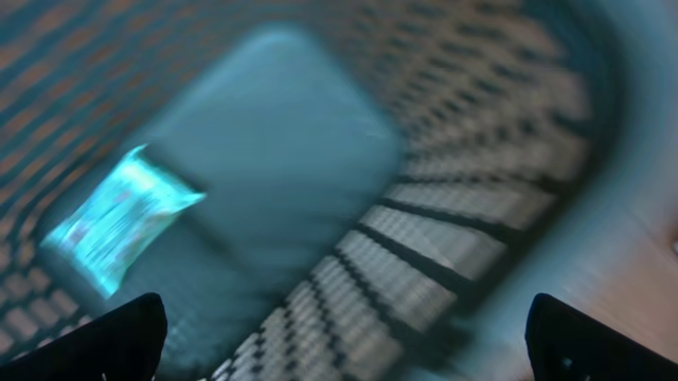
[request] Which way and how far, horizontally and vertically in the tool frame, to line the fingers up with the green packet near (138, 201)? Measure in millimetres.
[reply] Left 196 millimetres and down 83 millimetres.
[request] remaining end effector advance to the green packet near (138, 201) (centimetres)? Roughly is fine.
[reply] 22 centimetres.
